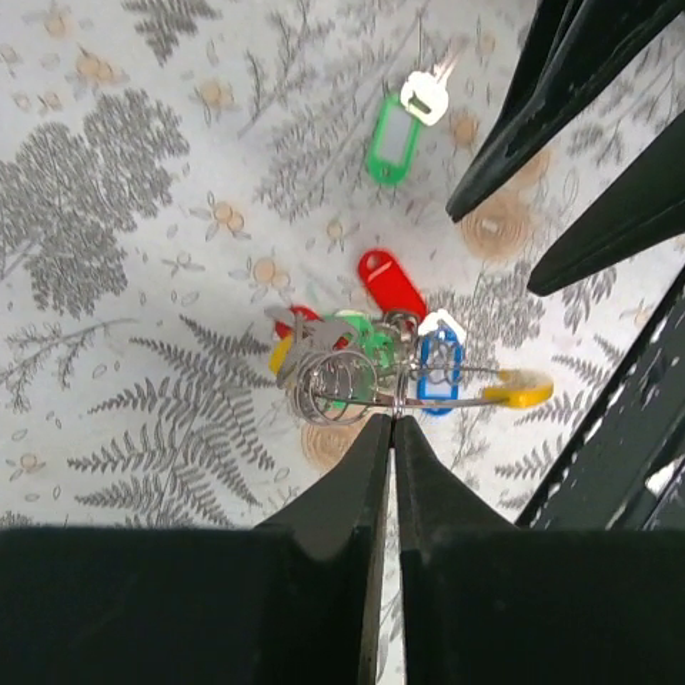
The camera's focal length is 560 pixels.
If you walked around to the far side and faced the camera, would the yellow tag at 528,388 be on your right or left relative to the red tag at 381,274? Left
The yellow tag at 528,388 lands on which side, right or left, if the image is flipped side-to-side? Left
If the gripper ignored the item closer to the image's bottom edge, which of the green tag at 391,150 or the yellow tag at 528,388 would it pick? The green tag
